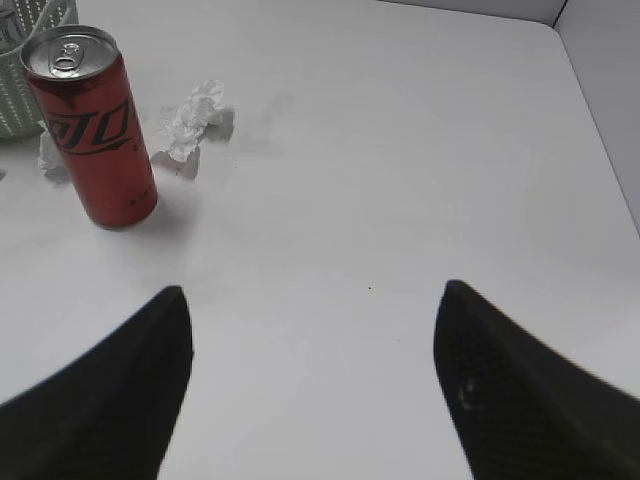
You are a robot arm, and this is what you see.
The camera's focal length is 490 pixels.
> What lateral correction lines the TCP up with the can at (74, 65)?
133 millimeters to the left
> To aim straight at the can at (74, 65), how far up or down in the tool frame should the gripper travel?
38 millimeters up
> How much approach distance remains between the fingertips and the can at (74, 65)?
~194 millimeters
